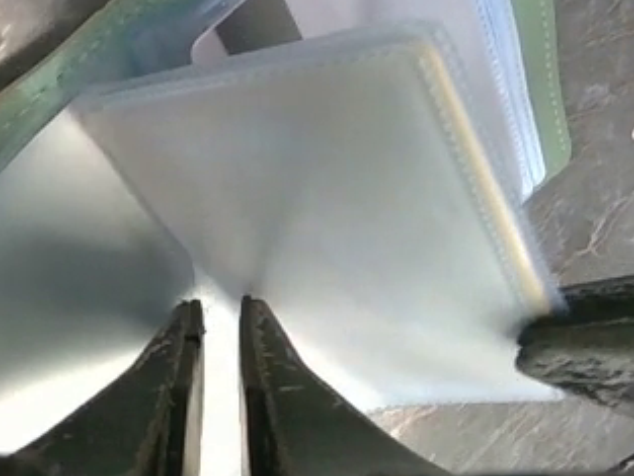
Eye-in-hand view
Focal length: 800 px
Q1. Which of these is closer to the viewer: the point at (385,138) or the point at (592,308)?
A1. The point at (385,138)

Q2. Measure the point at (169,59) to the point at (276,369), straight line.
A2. 53 mm

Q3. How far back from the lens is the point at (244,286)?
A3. 147 mm

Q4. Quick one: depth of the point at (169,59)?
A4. 126 mm

